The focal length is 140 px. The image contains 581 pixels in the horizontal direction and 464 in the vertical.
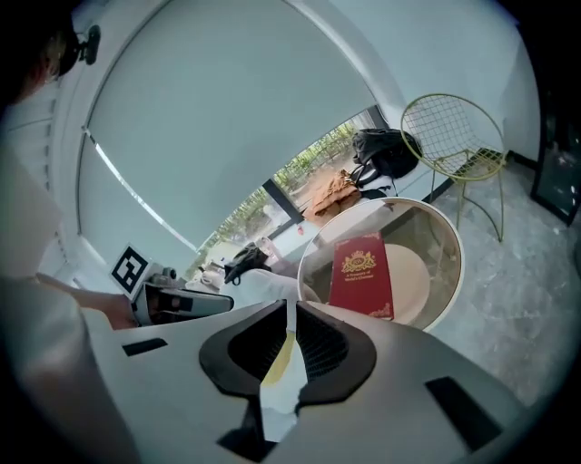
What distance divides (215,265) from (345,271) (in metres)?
1.133

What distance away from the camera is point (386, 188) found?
0.670 m

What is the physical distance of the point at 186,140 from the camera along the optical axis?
26.01 inches

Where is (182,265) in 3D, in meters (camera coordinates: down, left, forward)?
(0.334, 1.037, 1.162)

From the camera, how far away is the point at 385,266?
0.323m

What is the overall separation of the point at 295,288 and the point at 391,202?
0.602 meters

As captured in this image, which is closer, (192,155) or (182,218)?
(192,155)

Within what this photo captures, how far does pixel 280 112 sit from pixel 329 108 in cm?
28.9

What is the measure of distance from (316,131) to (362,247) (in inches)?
28.68

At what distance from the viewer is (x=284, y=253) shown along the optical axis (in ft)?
3.015

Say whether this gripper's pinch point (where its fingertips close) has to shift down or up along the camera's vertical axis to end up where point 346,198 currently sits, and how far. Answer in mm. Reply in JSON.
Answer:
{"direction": "up", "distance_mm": 251}

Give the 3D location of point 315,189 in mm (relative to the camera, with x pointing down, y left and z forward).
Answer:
(-354, -230, 1111)

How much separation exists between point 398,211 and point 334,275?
45.6 centimetres

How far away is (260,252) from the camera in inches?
37.99

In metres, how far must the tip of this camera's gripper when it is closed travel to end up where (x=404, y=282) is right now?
0.680

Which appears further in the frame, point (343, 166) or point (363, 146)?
point (343, 166)

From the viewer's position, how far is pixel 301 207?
1034mm

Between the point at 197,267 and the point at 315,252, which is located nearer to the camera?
the point at 315,252

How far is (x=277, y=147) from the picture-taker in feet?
2.481

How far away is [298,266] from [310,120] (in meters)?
0.951

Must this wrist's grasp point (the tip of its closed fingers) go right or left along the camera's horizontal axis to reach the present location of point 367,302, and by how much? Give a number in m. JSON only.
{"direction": "right", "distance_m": 0.206}

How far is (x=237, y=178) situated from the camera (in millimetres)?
832

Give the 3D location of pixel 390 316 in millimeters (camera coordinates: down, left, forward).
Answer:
(190, -231, 240)

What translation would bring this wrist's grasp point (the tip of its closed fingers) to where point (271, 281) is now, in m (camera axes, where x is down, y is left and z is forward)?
(0.204, 0.076, 0.591)

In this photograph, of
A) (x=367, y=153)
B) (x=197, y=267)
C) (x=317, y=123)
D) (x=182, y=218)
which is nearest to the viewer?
(x=367, y=153)

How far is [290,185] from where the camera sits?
1.132 metres

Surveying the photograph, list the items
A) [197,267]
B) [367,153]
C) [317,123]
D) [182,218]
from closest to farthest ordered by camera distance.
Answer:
[367,153], [317,123], [182,218], [197,267]
